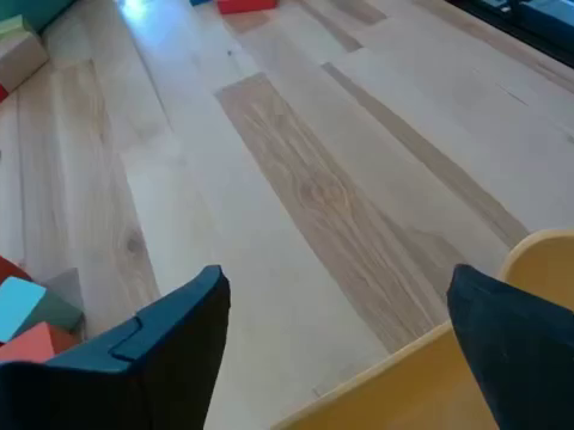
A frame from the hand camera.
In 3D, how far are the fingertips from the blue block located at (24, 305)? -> Around 17.3 centimetres, I'd say.
